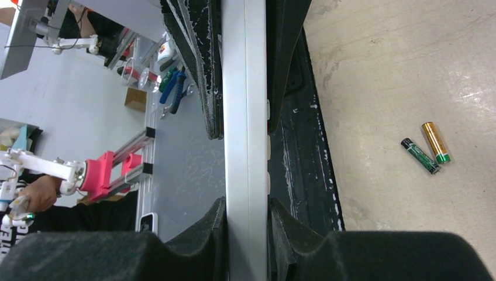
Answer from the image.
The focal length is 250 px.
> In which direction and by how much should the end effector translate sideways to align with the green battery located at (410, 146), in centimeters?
17 centimeters to the right
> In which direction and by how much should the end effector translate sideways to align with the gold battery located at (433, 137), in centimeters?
18 centimeters to the right
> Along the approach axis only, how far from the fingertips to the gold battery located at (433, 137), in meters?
0.09 meters
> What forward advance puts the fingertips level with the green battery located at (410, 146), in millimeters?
94 millimeters
